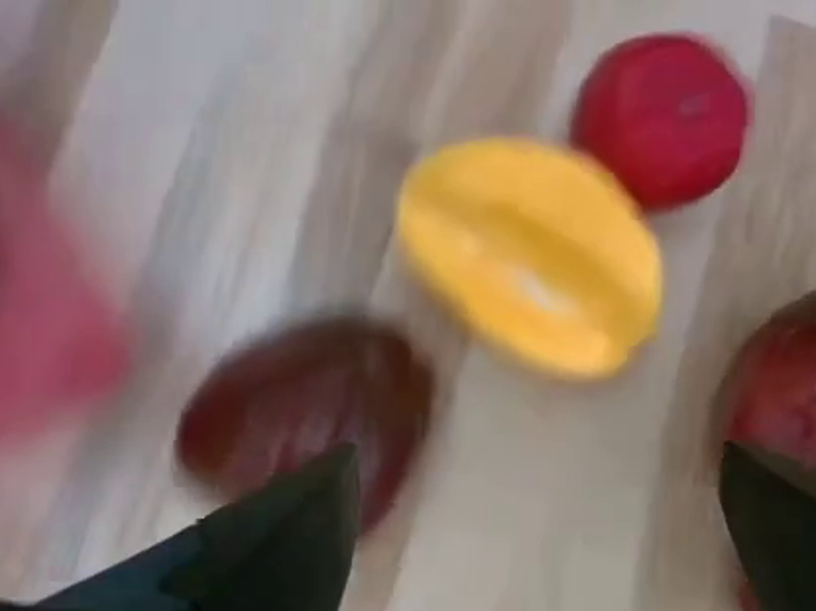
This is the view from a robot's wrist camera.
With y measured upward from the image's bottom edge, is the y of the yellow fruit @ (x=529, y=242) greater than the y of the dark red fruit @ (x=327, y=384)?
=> yes
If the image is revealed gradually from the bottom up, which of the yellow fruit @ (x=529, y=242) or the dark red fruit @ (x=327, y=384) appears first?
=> the dark red fruit
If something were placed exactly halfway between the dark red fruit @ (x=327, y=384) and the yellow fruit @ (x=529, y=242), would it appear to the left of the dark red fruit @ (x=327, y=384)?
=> no
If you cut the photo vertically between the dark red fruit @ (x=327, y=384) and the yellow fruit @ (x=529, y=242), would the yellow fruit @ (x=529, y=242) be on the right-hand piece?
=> yes
